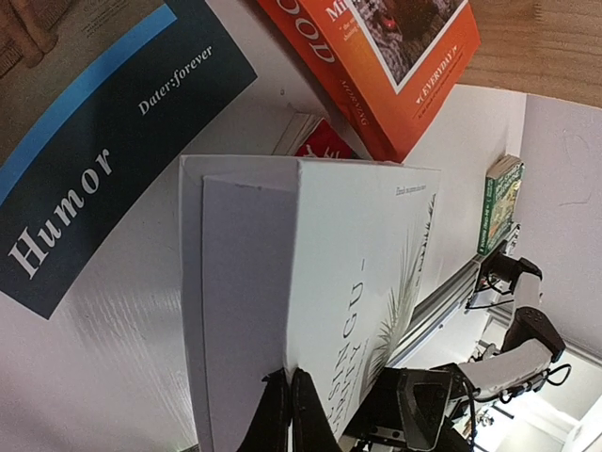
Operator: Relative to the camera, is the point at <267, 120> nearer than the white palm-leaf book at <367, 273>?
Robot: nope
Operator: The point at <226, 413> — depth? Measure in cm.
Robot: 10.3
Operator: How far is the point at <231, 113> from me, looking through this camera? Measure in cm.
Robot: 20.3
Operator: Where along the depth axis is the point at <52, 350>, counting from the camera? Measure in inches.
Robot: 6.5
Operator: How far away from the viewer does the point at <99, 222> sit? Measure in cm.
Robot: 13.6
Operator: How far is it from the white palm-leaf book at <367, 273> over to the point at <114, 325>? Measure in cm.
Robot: 17.5
